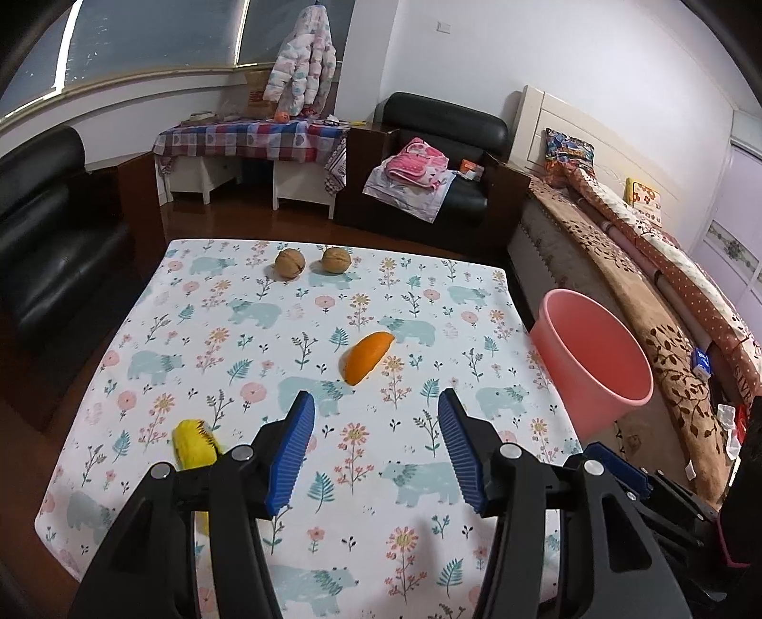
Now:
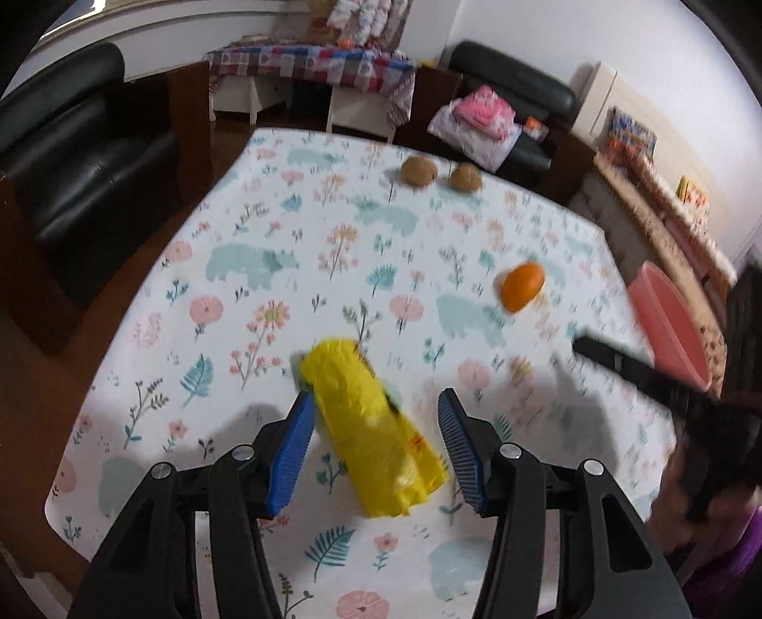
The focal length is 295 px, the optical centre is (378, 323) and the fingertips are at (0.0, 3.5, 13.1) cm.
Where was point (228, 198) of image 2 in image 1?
[144, 312]
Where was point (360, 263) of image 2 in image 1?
[224, 359]
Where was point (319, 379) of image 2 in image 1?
[179, 446]
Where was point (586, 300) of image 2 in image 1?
[462, 351]
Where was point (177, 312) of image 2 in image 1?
[110, 401]
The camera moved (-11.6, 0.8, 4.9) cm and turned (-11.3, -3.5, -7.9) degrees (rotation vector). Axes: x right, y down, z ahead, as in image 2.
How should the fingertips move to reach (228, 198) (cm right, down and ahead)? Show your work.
Match in image 1: (144, 312)
Lens distortion: too large to triangulate
Depth by eye ≈ 21.7 cm
Right of the camera ≈ -13.1 cm
Down from the camera ≈ -10.9 cm
Offset = (right, down, depth) - fingertips = (-13.1, -10.9, 21.7) - (0.0, 3.5, 13.1) = (-13.1, -14.4, 8.6) cm
Would closing now pinch that exact spot? no
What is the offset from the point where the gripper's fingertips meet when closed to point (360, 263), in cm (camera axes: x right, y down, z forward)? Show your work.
Match in image 1: (224, 359)
Lens distortion: too large to triangulate
Depth by eye ≈ 21.0 cm
Right of the camera = (x - centre x) · depth / focal length = (360 - 378) · 21.0 / 295 = -1.3 cm
Down from the camera = (y - centre y) · depth / focal length = (263 - 323) · 21.0 / 295 = -4.3 cm
Offset = (right, down, depth) - fingertips = (-1.3, -4.3, 21.0) - (0.0, 3.5, 13.1) = (-1.3, -7.8, 7.9) cm
Would closing now pinch that exact spot? no
